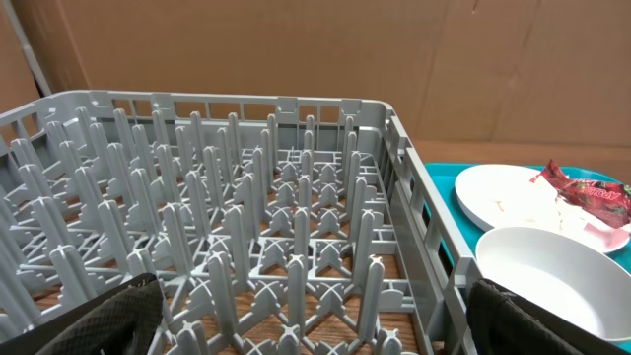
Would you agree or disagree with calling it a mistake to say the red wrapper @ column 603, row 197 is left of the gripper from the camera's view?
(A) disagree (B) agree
B
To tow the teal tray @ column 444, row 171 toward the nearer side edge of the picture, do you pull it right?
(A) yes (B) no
A
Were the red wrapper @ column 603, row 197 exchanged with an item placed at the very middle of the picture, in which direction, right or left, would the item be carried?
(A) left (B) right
B
